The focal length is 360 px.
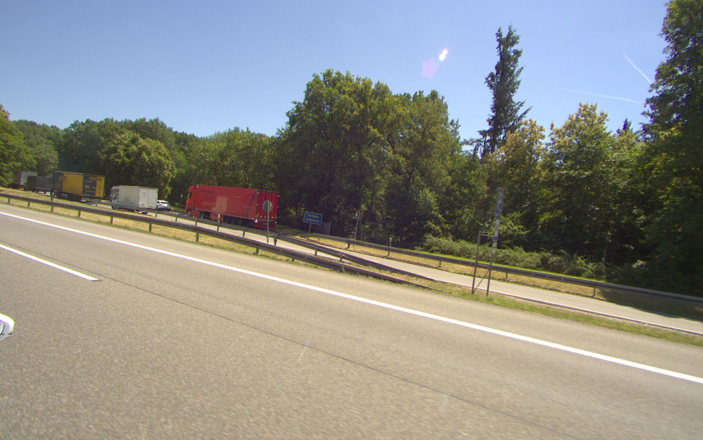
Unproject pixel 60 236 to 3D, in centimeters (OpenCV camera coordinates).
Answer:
(-1031, 23, 1272)

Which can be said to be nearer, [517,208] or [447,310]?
[447,310]

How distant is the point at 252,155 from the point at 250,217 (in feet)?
38.3

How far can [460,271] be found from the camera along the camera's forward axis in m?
22.0

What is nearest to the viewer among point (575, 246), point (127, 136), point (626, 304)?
point (626, 304)

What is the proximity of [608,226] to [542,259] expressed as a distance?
34.4 feet

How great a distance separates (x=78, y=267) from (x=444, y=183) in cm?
3798

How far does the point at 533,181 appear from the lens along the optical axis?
35.3m

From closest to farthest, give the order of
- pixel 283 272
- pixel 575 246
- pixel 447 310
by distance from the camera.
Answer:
1. pixel 447 310
2. pixel 283 272
3. pixel 575 246

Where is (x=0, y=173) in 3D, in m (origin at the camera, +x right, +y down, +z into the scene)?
(-56.50, -8.64, 57.99)

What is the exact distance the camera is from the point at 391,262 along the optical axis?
73.6ft

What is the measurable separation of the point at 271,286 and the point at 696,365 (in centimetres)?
820

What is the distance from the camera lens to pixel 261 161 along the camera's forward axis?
158 ft

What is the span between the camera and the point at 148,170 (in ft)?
235

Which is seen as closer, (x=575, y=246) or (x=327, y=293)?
(x=327, y=293)

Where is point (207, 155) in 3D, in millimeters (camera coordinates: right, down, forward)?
(-22440, -11022, 55805)

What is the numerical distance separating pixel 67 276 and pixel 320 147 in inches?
1383

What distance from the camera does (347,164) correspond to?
136ft

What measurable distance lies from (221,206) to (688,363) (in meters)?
39.6

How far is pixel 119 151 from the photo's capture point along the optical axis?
241 ft

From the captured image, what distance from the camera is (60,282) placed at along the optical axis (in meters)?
6.18

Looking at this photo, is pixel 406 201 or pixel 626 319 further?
pixel 406 201

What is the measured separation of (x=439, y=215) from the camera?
37194 millimetres
